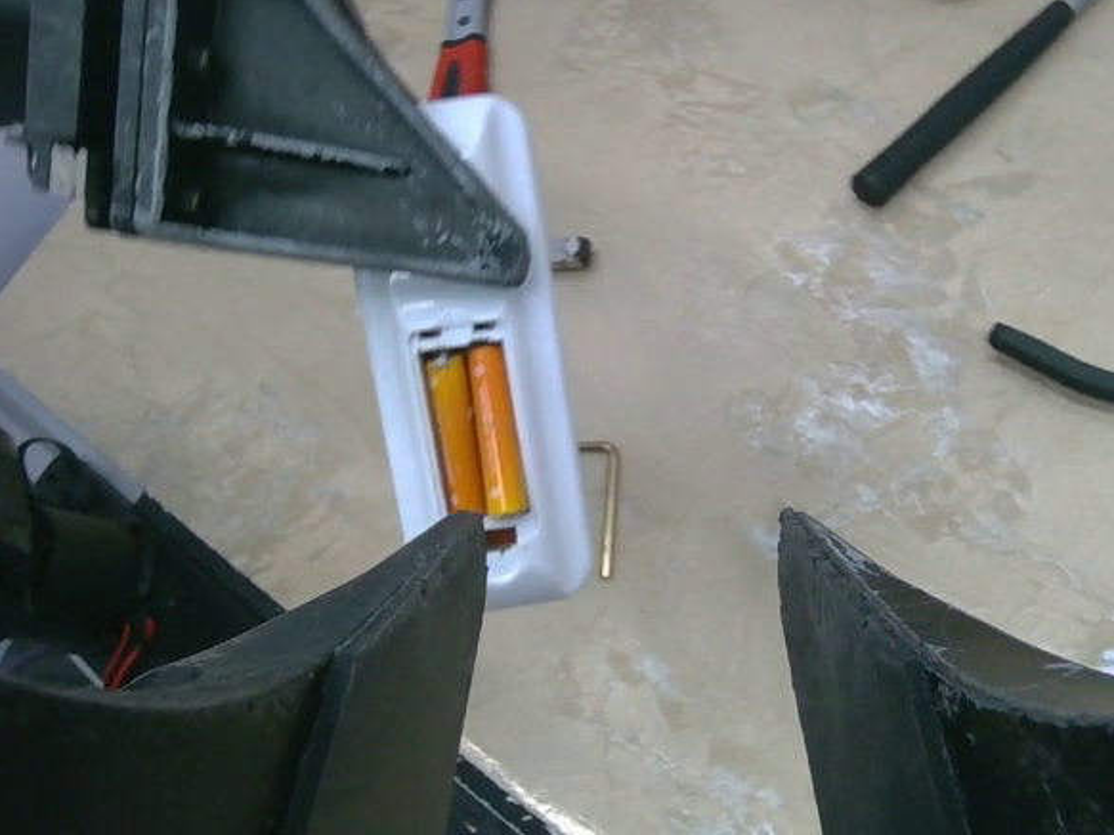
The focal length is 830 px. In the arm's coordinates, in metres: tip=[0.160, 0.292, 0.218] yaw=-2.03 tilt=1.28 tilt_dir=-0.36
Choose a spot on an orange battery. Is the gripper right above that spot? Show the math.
Orange battery: at (486, 358)
Where the gripper would land: (807, 667)
Offset right in the picture ≈ -0.048 m
Offset up in the picture ≈ 0.056 m
Picture right, in the arm's axes = (cos(yaw), sin(yaw)) = (cos(-2.03), sin(-2.03)) = (-0.443, -0.896)
Picture up, in the arm's axes = (-sin(yaw), cos(yaw)) = (0.896, -0.443)
Move = offset right * picture right + offset up * picture up = -0.048 * (-0.443, -0.896) + 0.056 * (0.896, -0.443) = (0.071, 0.018) m
Goal = tip + move = (0.160, 0.292) + (0.071, 0.018) = (0.231, 0.310) m
Distance to move = sqrt(0.071^2 + 0.018^2) = 0.073 m
Lined up (within 0.02 m)? 0.073 >= 0.02, so no
